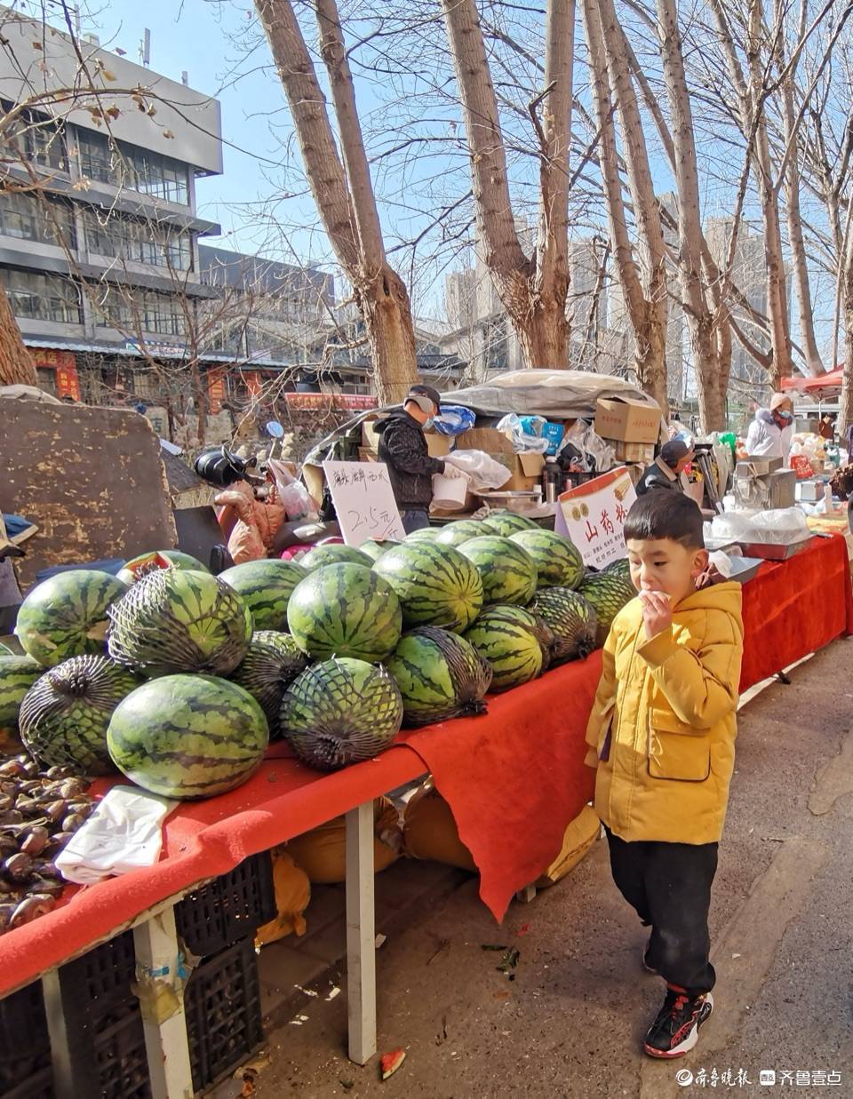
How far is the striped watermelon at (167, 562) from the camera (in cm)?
256.1
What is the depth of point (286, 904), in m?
2.904
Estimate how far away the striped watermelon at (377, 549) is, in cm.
329.8
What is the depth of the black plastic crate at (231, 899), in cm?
217.8
